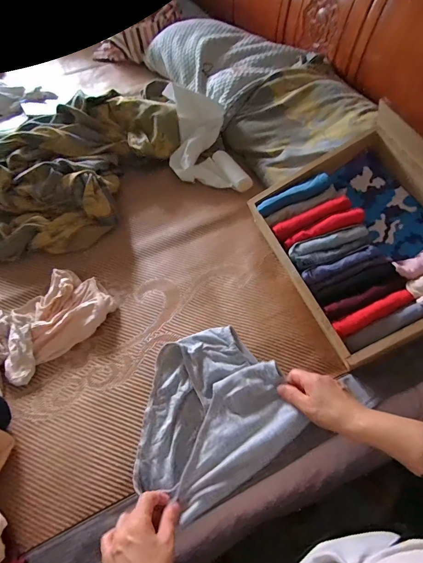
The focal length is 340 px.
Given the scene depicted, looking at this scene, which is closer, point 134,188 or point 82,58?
point 134,188

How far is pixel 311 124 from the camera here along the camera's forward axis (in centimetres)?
83.5

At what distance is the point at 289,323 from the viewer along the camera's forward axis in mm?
618

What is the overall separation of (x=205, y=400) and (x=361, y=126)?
66.5cm

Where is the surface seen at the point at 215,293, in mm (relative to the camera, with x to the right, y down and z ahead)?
(8, 23, 675)

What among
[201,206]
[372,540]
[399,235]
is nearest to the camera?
[372,540]

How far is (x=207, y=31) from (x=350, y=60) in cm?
46.8

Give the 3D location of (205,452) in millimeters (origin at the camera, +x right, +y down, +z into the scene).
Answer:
(-9, 247, 490)

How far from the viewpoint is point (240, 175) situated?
0.82 metres

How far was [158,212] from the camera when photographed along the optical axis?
83.0 cm

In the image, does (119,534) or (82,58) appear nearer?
(119,534)

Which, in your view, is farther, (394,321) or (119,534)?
(394,321)

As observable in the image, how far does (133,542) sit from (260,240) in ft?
1.82

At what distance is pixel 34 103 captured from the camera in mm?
1060

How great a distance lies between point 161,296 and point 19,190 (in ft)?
1.45

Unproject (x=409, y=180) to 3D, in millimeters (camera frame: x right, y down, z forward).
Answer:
(370, -189, 633)

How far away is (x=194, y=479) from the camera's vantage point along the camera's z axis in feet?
1.55

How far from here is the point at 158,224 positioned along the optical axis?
2.642 feet

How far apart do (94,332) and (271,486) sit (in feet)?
1.28

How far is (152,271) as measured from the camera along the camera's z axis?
0.72 metres

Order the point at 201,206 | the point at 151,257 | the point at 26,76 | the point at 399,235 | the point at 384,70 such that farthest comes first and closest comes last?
the point at 26,76 > the point at 384,70 > the point at 201,206 > the point at 151,257 > the point at 399,235

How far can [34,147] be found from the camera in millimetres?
835

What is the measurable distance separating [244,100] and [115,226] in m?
0.50
